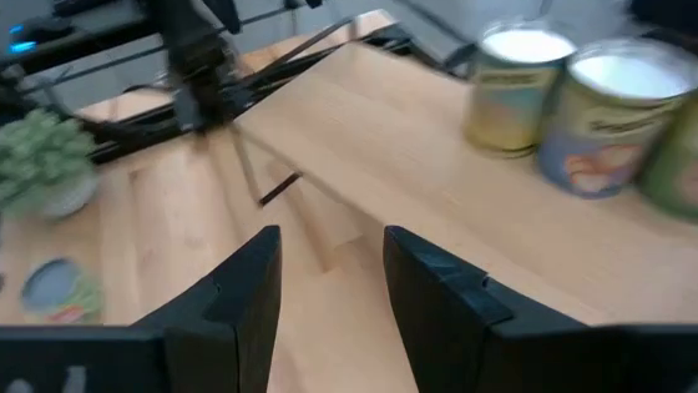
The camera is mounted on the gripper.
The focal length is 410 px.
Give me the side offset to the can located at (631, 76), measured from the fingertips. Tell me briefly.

Roughly 207 mm to the right for the can located at (631, 76).

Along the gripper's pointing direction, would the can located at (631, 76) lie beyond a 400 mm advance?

nope

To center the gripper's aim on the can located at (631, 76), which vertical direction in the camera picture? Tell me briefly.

Up, in the image.

